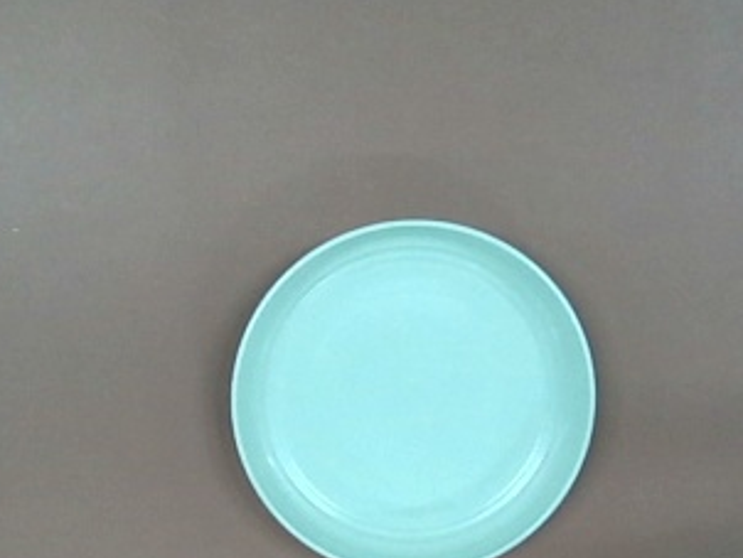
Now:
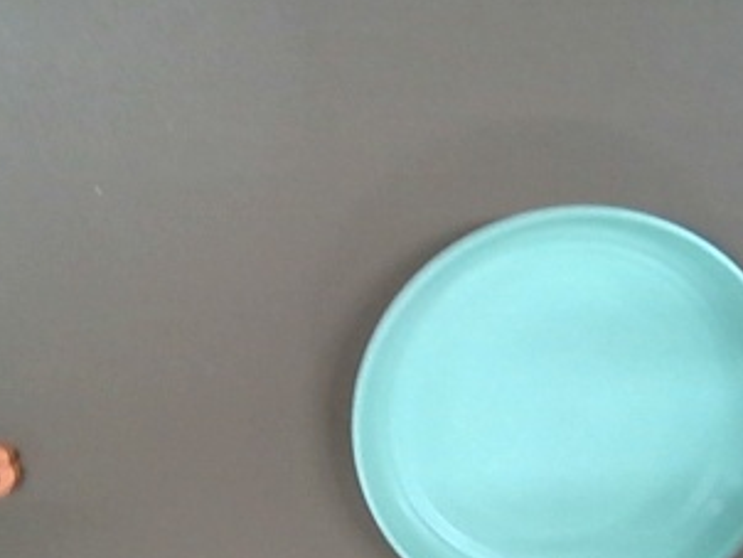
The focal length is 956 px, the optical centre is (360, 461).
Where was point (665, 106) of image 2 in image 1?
[469, 141]
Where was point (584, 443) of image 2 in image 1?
[430, 420]
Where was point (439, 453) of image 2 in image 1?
[310, 435]
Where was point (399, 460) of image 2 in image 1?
[276, 442]
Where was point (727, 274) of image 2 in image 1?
[526, 269]
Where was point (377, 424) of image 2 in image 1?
[254, 410]
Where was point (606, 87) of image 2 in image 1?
[420, 127]
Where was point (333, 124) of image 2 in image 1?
[204, 167]
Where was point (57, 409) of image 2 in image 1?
out of view
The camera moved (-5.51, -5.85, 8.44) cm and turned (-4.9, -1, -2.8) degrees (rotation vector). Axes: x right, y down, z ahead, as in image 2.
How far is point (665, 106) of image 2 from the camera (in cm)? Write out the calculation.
Match in image 1: (469, 141)
Lens distortion: small
Corrected for the turn = (469, 141) rotated by (4.9, 1, 2.8) degrees = (508, 53)
Disparity in x = 508 - 665 = -157 px
Pixels from centre = 508 - 360 = 148 px
Depth = (focal length * move right - pixels from centre * move ahead) / disparity = (956 * (-5.51) - 148 * 8.44) / (-157) = (-5267.56 - 1249.12) / (-157) = -6516.68 / (-157) = 41.5 cm
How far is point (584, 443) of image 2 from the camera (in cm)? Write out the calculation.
Match in image 1: (430, 420)
Lens distortion: small
Corrected for the turn = (430, 420) rotated by (4.9, 1, 2.8) degrees = (451, 341)
Disparity in x = 451 - 584 = -133 px
Pixels from centre = 451 - 360 = 91 px
Depth = (focal length * move right - pixels from centre * move ahead) / disparity = (956 * (-5.51) - 91 * 8.44) / (-133) = (-5267.56 - 768.04) / (-133) = -6035.6 / (-133) = 45.4 cm
